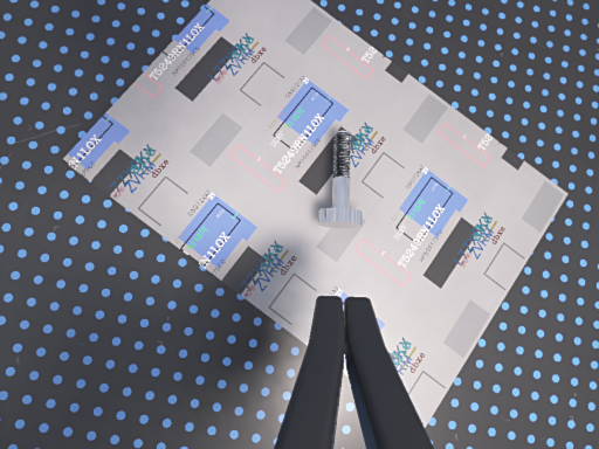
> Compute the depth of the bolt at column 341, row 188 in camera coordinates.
approx. 21.1 centimeters
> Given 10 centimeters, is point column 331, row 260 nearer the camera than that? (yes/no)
no
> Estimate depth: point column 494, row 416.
approx. 22.9 centimeters
